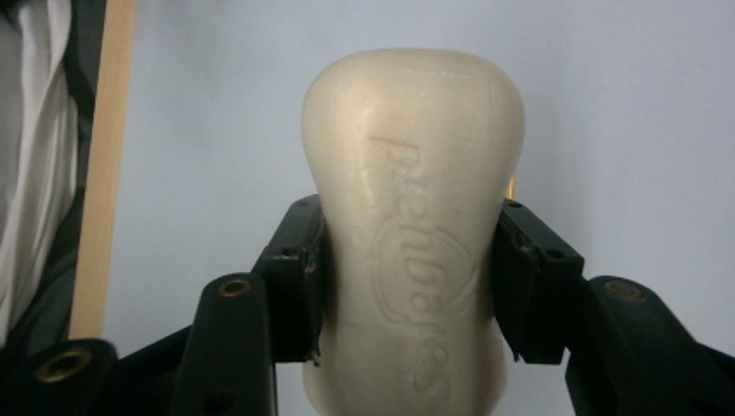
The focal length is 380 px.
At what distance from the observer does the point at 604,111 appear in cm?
26.7

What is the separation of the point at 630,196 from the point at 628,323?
0.835 feet

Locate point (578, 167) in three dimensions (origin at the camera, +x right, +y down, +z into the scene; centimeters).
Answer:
(14.9, -2.8, 26.5)

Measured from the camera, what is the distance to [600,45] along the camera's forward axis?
26.8cm

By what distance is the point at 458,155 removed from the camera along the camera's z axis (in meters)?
0.066

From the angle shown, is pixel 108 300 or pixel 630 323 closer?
pixel 630 323

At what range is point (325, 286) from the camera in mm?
79

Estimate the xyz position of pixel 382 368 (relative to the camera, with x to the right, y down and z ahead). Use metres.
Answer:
(0.003, 0.031, 0.073)

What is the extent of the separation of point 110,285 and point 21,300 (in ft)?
0.278

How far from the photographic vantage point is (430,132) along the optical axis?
2.53 inches

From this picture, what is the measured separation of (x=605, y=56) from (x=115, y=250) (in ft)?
1.198

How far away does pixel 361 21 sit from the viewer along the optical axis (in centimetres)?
26.0

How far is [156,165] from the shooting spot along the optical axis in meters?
0.251

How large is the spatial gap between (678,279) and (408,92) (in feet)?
0.989

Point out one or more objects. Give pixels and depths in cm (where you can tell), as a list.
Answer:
- yellow soap dish (513, 188)
- soap bar (415, 234): 6.7 cm

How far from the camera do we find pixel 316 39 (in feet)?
0.848

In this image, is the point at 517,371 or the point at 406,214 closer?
the point at 406,214

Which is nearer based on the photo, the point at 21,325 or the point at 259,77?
the point at 259,77
